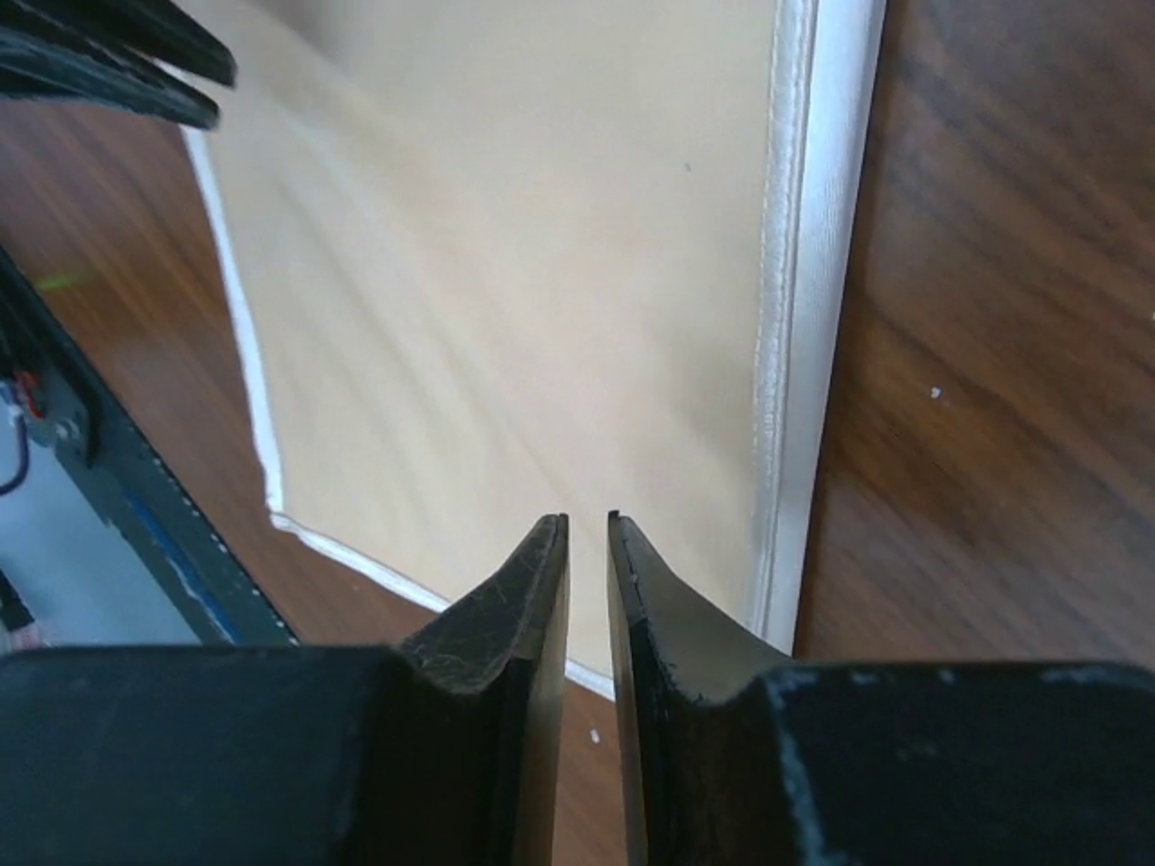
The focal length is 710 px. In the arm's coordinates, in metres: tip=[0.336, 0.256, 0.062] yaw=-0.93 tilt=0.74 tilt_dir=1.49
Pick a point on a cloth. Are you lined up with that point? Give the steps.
Cloth: at (524, 271)
Where the gripper would land if lowered vertically: (684, 456)
Gap right in the picture ~ -0.050 m
Gap up in the picture ~ 0.042 m
Picture right, in the arm's axes = (cos(yaw), sin(yaw)) = (cos(-0.93), sin(-0.93)) = (0.598, -0.802)
Picture up, in the arm's axes = (-sin(yaw), cos(yaw)) = (0.802, 0.598)
Move = gap right * picture right + gap up * picture up = -0.050 * (0.598, -0.802) + 0.042 * (0.802, 0.598) = (0.004, 0.065) m
New position = tip + move = (0.336, 0.256) + (0.004, 0.065) = (0.340, 0.321) m
Length of the move = sqrt(0.004**2 + 0.065**2) = 0.065 m
Lined up (within 0.02 m)? 0.065 >= 0.02, so no
